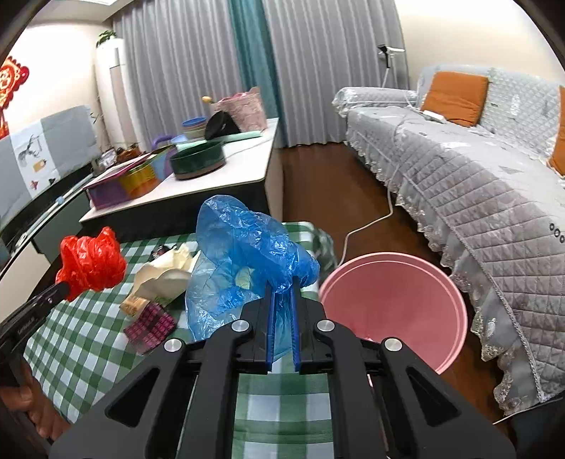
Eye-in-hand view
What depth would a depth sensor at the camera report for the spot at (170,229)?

453 mm

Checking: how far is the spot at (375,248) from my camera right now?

787 mm

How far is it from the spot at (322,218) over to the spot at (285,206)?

238 mm

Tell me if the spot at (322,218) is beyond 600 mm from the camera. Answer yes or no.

yes

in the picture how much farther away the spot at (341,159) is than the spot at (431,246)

1058 mm

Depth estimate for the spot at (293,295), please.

101 mm

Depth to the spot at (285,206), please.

1166 mm

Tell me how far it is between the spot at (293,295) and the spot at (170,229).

439 mm

